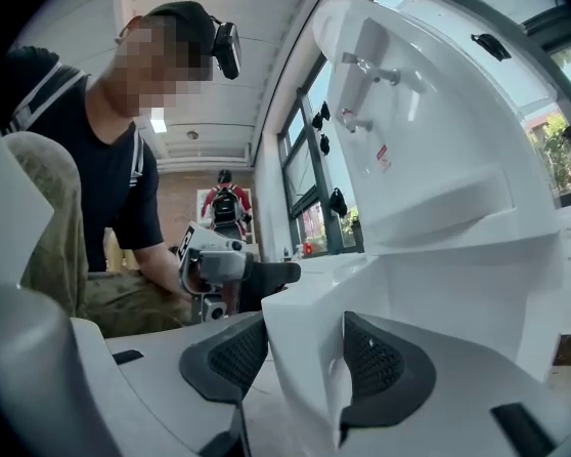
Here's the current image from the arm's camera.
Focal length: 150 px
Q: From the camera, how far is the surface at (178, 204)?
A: The camera is 290.8 cm from the surface at (178, 204).
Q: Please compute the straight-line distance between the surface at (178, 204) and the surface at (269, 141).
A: roughly 216.6 cm
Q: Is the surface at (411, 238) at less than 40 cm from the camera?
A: yes
